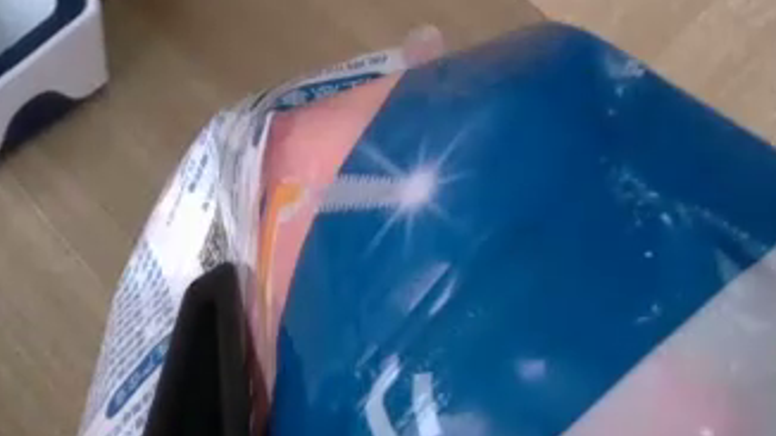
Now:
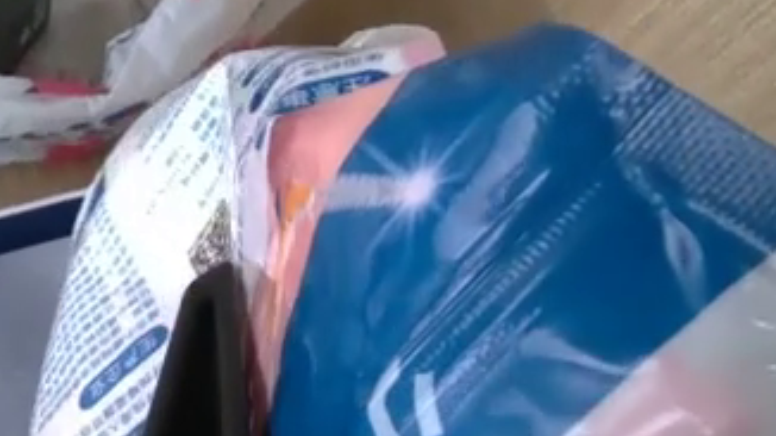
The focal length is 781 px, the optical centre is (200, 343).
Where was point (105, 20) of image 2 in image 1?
out of view
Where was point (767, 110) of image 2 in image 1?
out of view
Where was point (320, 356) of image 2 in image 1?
on the gripper
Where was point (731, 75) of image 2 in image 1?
out of view
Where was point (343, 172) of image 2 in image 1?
on the gripper
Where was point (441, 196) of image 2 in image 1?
on the gripper
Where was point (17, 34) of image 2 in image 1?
out of view
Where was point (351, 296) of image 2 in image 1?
on the gripper
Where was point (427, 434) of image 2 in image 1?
on the gripper
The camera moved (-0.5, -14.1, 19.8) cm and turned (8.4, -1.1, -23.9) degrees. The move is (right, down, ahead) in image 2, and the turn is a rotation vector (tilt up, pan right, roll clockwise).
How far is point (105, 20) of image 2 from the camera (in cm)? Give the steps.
Same point in image 1: out of view, so can't triangulate
Depth ≈ 32.3 cm
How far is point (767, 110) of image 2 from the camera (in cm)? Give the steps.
Same point in image 1: out of view, so can't triangulate
Depth ≈ 30.9 cm
